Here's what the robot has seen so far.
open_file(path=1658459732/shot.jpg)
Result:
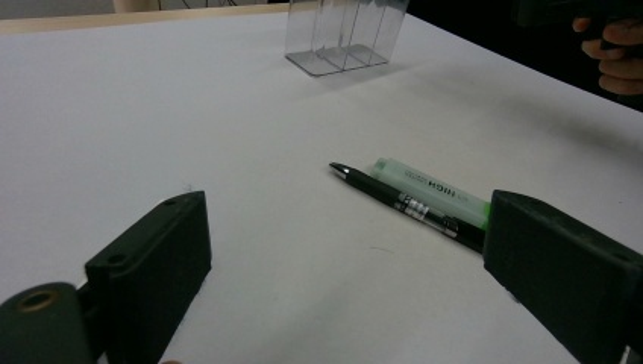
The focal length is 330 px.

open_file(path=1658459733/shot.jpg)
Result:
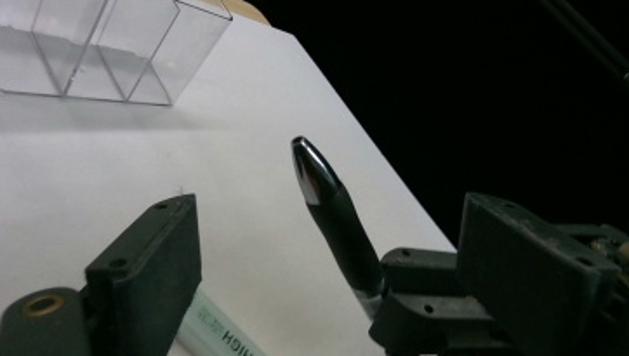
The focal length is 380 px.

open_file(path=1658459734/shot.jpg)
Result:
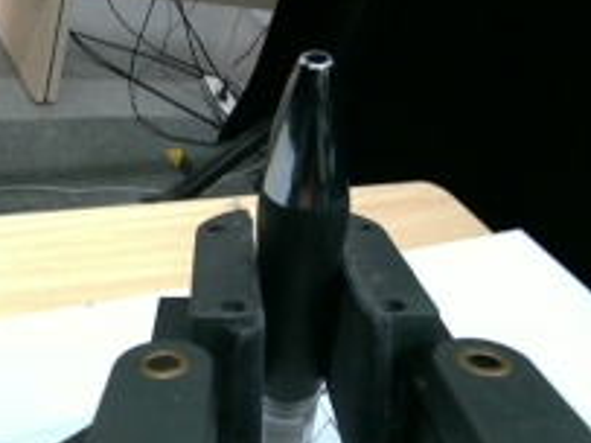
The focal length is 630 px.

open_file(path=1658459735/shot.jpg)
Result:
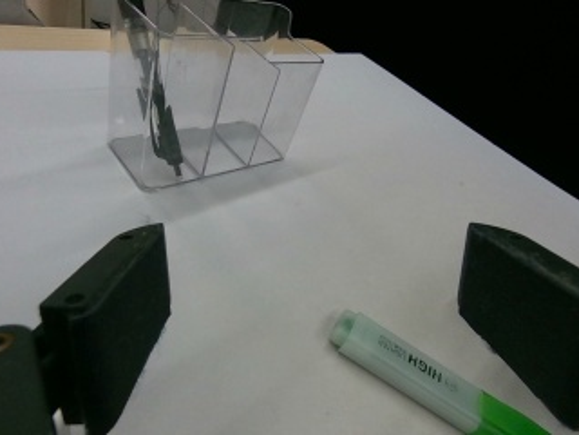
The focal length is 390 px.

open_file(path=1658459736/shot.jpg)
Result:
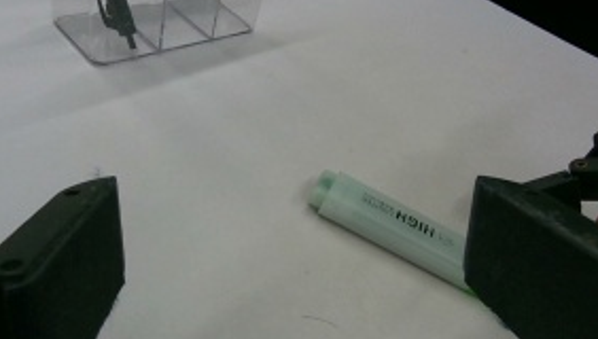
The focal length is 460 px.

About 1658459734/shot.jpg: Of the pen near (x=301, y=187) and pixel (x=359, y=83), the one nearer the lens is the pen near (x=301, y=187).
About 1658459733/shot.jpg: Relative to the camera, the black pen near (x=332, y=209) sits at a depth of ten centimetres.
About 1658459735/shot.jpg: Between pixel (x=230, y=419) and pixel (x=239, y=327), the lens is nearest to pixel (x=230, y=419).
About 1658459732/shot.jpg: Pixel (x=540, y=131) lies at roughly thirty-six centimetres from the camera.
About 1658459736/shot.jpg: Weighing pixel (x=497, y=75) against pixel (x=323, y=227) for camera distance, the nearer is pixel (x=323, y=227).
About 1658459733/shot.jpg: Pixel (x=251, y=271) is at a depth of twenty-five centimetres.
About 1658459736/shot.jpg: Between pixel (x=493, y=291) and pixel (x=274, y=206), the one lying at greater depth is pixel (x=274, y=206).
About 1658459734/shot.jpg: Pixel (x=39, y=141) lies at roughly one hundred fifty-four centimetres from the camera.
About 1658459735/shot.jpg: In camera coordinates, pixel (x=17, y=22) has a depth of one hundred sixty-seven centimetres.
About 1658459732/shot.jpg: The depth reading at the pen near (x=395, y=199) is twenty-two centimetres.
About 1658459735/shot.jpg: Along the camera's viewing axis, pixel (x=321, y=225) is twenty-eight centimetres out.
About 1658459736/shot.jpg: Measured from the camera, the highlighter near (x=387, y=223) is twenty-one centimetres away.
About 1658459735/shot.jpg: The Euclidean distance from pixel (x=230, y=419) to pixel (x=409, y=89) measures fifty-three centimetres.
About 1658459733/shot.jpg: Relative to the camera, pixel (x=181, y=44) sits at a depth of twenty-five centimetres.
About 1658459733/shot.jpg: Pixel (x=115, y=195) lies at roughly twenty-one centimetres from the camera.
